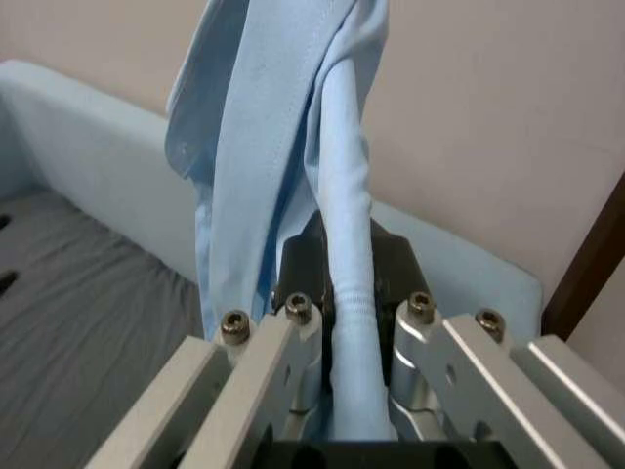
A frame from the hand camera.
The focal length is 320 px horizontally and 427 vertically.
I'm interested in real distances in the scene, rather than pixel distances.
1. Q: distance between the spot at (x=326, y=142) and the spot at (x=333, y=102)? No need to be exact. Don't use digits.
Thirteen millimetres.
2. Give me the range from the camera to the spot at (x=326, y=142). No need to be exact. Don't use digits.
One hundred twenty-four millimetres.
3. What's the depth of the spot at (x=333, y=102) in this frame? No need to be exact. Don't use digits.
One hundred twenty-seven millimetres.
